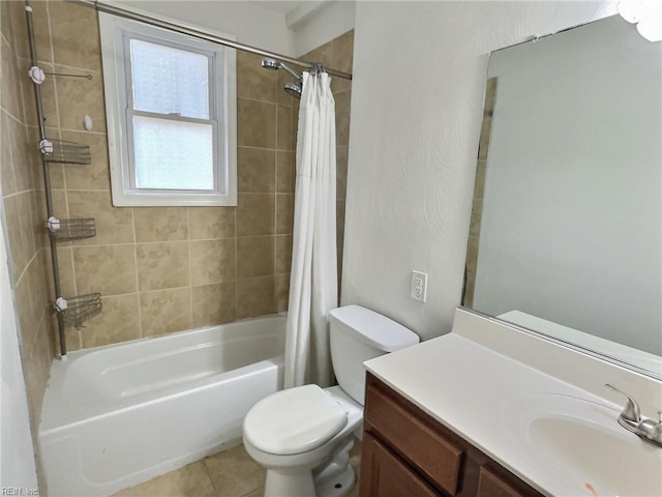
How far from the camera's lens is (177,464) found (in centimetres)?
168

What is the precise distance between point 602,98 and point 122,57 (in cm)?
222

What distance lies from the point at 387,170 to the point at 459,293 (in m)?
0.64

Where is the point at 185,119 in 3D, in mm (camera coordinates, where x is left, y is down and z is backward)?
(909, -805, -2148)

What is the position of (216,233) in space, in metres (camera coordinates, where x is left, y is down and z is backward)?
(0.77, -0.10, -2.32)

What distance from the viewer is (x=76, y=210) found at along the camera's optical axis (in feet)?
6.15

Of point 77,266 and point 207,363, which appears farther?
point 207,363

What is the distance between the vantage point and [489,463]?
2.51 ft

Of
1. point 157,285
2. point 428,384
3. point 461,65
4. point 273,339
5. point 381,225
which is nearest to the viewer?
point 428,384

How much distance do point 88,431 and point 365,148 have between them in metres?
1.74

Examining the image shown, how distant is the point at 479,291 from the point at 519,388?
1.28 feet

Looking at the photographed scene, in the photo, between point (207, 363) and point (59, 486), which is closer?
point (59, 486)

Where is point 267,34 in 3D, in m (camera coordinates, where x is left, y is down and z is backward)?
(0.43, -1.43, -2.31)

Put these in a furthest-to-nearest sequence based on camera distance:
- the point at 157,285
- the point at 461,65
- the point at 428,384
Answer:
the point at 157,285, the point at 461,65, the point at 428,384

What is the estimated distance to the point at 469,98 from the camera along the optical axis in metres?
1.27

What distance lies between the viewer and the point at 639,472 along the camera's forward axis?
0.76 m

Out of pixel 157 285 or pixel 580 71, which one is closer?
pixel 580 71

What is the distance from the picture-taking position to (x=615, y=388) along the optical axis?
34.0 inches

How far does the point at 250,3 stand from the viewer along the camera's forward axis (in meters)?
2.19

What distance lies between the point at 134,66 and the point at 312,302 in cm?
168

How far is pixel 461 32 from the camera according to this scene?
1274 millimetres

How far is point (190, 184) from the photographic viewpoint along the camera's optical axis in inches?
88.0

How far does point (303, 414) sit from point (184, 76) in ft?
6.73
